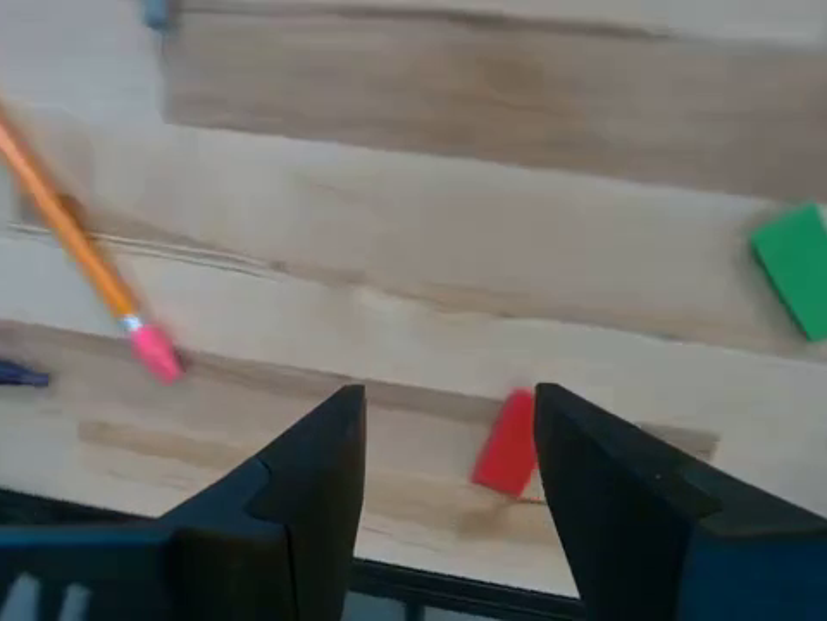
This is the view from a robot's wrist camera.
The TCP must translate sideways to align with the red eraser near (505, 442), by 0.030 m to the right.
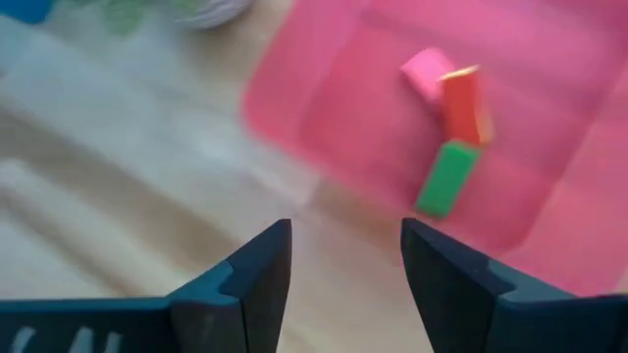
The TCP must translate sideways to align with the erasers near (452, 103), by 0.067 m to the right.
